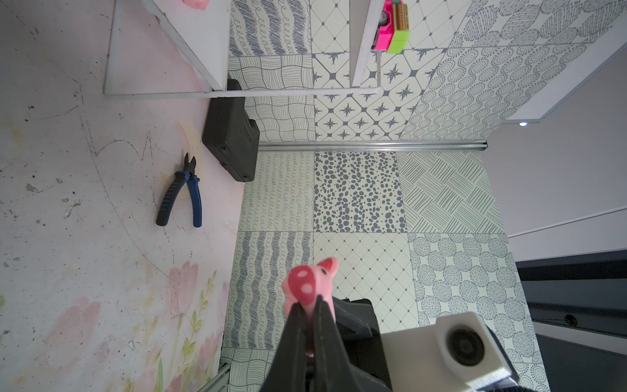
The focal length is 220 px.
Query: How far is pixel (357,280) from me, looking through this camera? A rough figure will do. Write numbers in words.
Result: Seventy-five centimetres.
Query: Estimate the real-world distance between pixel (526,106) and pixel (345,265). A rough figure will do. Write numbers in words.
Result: Ninety-one centimetres.
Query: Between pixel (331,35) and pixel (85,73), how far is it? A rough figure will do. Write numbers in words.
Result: Forty-seven centimetres.
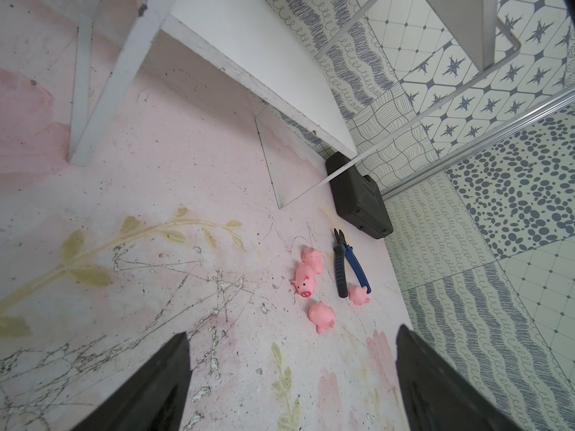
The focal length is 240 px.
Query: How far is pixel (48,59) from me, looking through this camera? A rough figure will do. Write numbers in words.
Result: Twenty-four centimetres.
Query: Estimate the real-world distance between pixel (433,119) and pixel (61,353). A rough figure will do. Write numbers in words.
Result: Eighty-six centimetres.
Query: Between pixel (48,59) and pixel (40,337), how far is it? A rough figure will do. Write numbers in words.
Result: Twenty-five centimetres.
